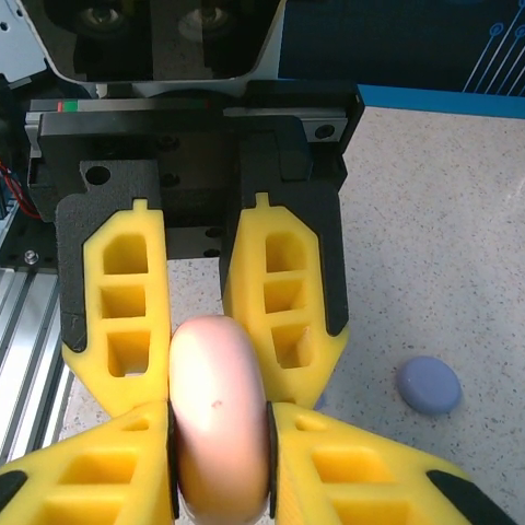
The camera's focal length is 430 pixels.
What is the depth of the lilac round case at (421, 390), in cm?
37.1
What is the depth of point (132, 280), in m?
0.102
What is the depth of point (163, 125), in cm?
11.2
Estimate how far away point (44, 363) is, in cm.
36.3
